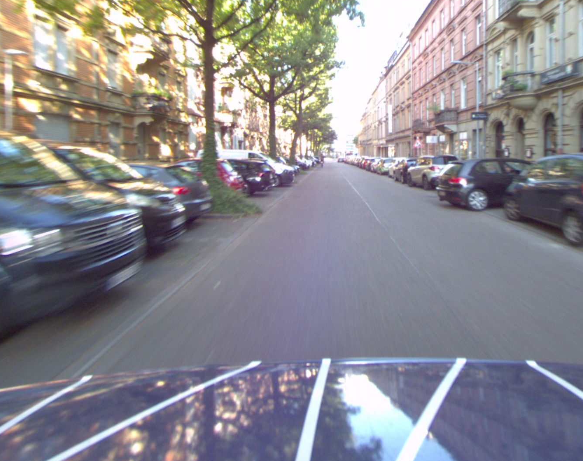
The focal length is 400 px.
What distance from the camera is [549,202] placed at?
7.16 meters

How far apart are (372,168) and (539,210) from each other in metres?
31.8

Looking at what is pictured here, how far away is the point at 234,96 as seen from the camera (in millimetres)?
42161

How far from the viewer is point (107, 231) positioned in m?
4.22

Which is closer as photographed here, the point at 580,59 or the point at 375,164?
the point at 580,59

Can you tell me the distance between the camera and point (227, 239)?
8.48m

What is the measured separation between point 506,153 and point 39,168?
2138cm

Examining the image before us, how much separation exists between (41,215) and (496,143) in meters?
24.1

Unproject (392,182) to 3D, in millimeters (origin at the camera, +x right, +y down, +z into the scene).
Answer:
(6468, -3087, 24399)

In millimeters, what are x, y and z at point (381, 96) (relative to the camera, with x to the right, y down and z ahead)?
(16808, -24665, 69139)

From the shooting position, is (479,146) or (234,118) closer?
(479,146)

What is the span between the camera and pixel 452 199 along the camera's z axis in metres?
10.9

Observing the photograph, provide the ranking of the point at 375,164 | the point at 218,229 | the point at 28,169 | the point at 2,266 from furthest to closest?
the point at 375,164, the point at 218,229, the point at 28,169, the point at 2,266

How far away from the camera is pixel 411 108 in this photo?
145 ft

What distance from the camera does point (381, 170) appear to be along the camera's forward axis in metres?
32.5

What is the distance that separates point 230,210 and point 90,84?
36.7 feet

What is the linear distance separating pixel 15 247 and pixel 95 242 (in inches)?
27.3

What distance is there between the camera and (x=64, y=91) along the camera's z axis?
15639mm

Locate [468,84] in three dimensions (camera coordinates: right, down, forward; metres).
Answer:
(12.34, -10.00, 25.19)

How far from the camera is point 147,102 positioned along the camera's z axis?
22564 millimetres

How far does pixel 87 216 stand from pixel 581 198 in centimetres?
723

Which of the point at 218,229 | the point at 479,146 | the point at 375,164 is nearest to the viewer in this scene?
the point at 218,229

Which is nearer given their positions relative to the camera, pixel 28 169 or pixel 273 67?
pixel 28 169
